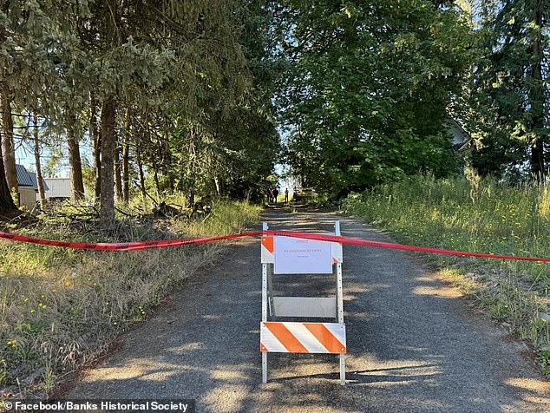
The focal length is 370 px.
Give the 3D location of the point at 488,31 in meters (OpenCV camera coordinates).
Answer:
(9.12, -7.46, 15.78)

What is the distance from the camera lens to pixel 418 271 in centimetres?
624

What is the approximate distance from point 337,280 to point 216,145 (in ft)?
26.4

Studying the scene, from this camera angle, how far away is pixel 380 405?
2867 millimetres

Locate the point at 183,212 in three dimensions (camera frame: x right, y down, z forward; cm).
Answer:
(-257, 16, 1041)

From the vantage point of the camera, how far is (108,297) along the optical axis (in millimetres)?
4621

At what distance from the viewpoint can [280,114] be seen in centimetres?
1681

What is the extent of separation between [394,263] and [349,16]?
12.8 metres

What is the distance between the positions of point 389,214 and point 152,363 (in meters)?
9.29

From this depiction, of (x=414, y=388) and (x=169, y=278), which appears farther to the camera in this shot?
(x=169, y=278)

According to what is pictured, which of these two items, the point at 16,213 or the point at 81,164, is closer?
the point at 16,213

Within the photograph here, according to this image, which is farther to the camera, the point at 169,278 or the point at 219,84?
the point at 219,84

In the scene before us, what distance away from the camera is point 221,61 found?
771 cm

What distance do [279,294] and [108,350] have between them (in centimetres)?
239

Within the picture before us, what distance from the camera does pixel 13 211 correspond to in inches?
315

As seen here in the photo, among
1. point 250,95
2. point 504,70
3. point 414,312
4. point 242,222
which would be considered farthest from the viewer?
point 504,70

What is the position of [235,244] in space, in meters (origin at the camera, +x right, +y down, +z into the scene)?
(-0.96, 0.92, 9.01)

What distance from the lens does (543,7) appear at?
1866 cm

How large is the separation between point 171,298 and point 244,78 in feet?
16.0

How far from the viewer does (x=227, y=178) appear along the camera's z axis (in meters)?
12.0

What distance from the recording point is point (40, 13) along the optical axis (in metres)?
4.32

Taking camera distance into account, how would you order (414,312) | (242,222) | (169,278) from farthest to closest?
(242,222) → (169,278) → (414,312)

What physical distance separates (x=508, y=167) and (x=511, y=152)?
929 millimetres
